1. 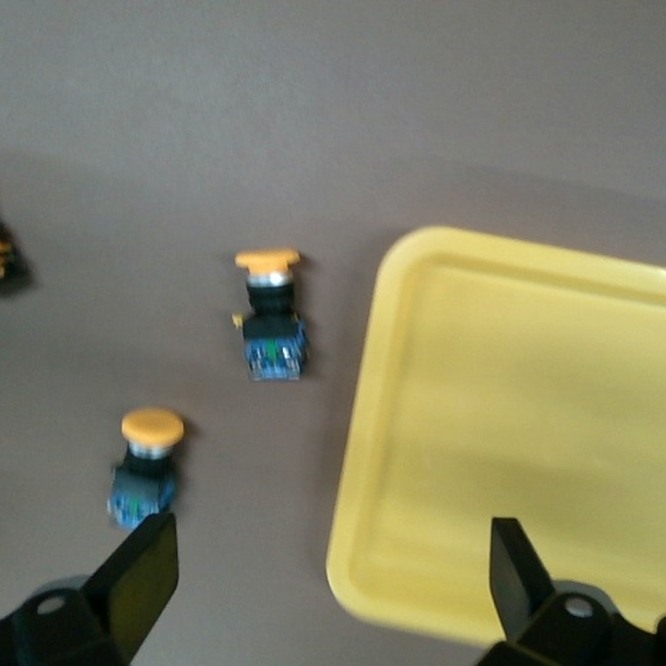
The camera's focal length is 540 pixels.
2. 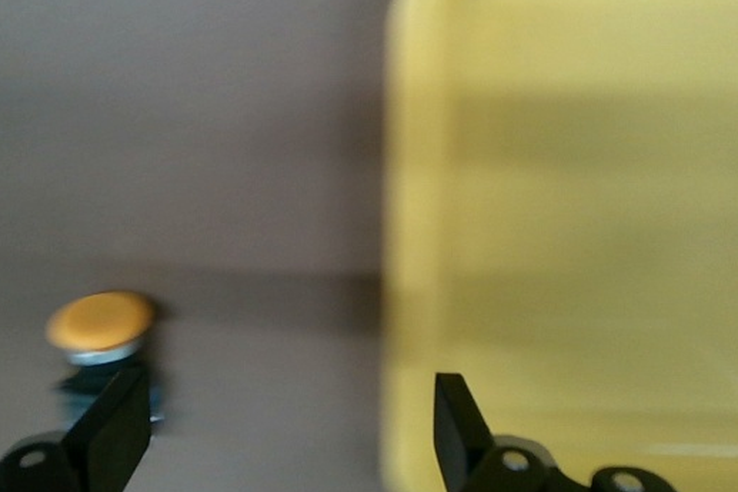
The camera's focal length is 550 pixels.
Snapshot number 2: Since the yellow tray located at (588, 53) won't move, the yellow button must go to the right in the image to meet it.
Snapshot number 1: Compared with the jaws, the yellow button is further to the left in the image.
